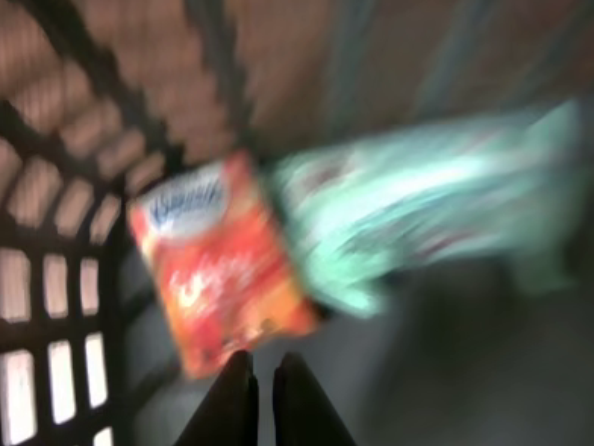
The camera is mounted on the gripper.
1. To pass between the red-orange packet at (202, 219) and the mint-green packet at (417, 196) without going around either, which side of the red-orange packet at (202, 219) should the fingers skim past, right or left?
right
2. If this image were rotated a full 360 degrees, on which side of the red-orange packet at (202, 219) would the mint-green packet at (417, 196) be, left or right?
right
